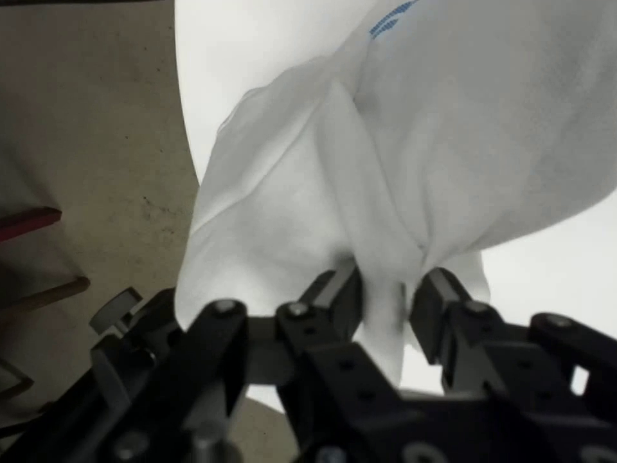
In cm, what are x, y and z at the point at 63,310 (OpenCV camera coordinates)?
(-82.2, 26.6, 155.5)

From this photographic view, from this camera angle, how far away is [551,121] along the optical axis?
0.139m

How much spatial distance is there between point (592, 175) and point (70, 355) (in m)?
1.789

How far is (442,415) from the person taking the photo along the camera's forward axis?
87 mm

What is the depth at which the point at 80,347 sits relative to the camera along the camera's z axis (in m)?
1.592

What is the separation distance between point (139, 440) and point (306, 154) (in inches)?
4.66

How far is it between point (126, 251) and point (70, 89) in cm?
48.8

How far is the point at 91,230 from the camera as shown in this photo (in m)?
1.429

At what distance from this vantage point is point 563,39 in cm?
13.4

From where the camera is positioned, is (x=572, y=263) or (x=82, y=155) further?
(x=82, y=155)

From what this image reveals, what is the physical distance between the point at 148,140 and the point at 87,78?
23.3cm

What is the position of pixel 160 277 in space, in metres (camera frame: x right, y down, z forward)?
(-0.454, 0.142, 1.437)

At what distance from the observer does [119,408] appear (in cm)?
18.6

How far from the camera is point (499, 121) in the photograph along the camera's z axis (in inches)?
5.76

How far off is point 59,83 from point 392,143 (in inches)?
54.81

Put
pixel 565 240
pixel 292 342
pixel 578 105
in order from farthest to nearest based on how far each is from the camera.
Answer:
pixel 565 240, pixel 578 105, pixel 292 342

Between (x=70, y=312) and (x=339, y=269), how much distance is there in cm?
163.1

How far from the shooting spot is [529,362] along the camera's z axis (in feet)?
0.330

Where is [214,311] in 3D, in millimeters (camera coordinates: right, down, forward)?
(-25, 21, 124)

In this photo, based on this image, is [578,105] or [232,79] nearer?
[578,105]

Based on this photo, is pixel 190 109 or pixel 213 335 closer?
pixel 213 335

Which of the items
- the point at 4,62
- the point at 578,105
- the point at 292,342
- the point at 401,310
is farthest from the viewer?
the point at 4,62

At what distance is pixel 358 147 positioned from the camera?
6.48 inches
